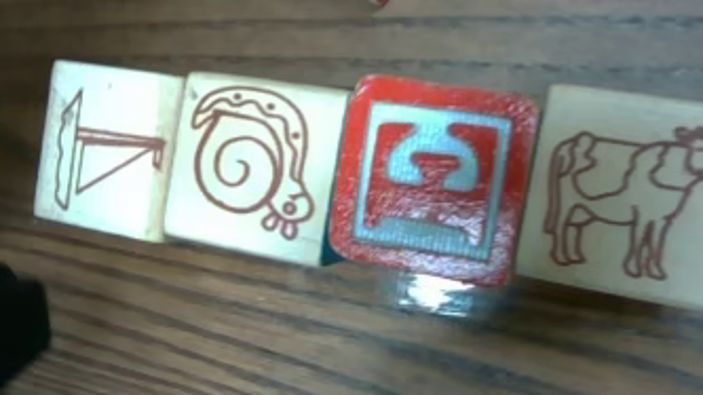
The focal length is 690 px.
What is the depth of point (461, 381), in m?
0.137
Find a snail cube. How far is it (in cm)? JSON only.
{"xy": [260, 127], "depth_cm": 11.6}
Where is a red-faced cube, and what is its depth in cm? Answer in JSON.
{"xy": [438, 140], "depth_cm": 10.8}
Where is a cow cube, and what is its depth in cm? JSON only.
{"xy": [649, 159], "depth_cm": 9.9}
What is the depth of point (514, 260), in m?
0.105
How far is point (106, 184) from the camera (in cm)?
12.6
